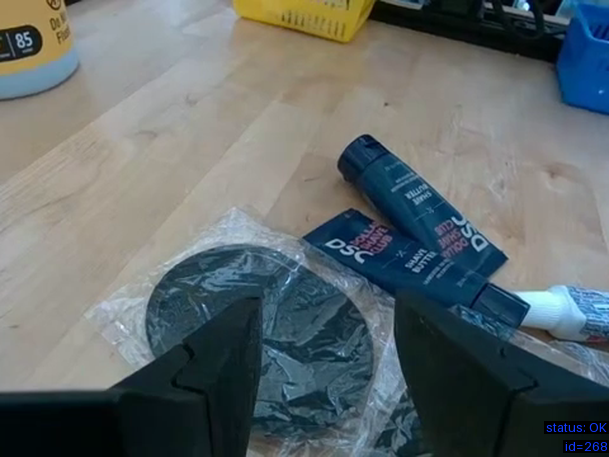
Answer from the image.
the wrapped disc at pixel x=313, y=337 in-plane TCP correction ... Left by 0 cm, down by 4 cm
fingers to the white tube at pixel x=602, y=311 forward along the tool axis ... 6 cm
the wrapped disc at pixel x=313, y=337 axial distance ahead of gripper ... 4 cm
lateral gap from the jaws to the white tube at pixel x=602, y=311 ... Right by 13 cm
